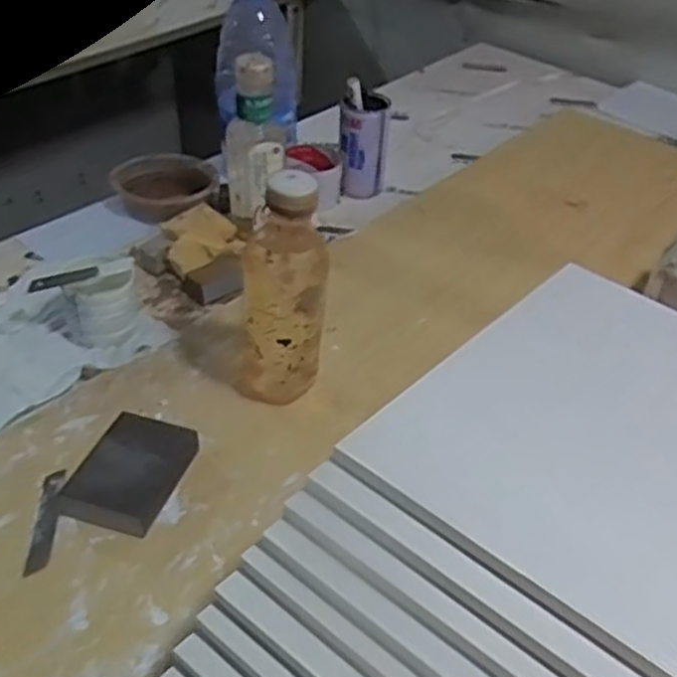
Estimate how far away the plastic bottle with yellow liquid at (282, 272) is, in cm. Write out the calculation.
Edges: (289, 168), (279, 405)
Real size ~ 19.8 cm
Apparent size = sqrt((289 - 279)**2 + (405 - 168)**2) = 237 px
Focal length ~ 750 px
Depth = focal length * real size / apparent size = 750 * 19.8 / 237 = 62.7 cm
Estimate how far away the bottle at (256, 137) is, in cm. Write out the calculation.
Edges: (262, 53), (246, 220)
Real size ~ 18.7 cm
Apparent size = sqrt((262 - 246)**2 + (220 - 53)**2) = 168 px
Depth = focal length * real size / apparent size = 750 * 18.7 / 168 = 83.5 cm
